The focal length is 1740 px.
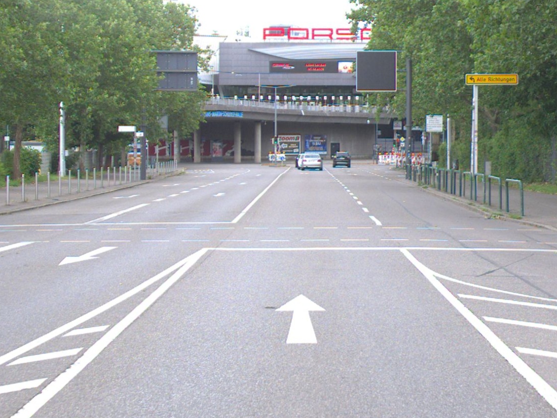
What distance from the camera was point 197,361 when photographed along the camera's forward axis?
43.1 feet

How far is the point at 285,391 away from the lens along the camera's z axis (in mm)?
11393

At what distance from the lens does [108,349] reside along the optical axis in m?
13.9

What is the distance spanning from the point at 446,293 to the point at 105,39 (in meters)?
60.5

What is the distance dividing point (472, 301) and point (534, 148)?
202ft

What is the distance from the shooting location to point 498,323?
52.2 ft

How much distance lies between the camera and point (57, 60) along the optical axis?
67727 millimetres

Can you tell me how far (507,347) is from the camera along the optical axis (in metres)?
14.0

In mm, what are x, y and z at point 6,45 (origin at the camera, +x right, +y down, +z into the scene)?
(-8411, -5023, 54012)

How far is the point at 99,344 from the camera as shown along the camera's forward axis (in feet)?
46.8

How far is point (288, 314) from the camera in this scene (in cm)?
1700

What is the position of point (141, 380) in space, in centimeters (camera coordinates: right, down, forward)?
(-94, 117, 1201)

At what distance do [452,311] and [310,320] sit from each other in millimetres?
1609

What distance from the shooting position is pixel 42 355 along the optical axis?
13521 millimetres

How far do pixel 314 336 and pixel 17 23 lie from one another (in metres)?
40.8

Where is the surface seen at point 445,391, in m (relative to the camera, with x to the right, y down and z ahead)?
(1.09, 1.19, 11.37)

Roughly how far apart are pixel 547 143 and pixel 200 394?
64542mm
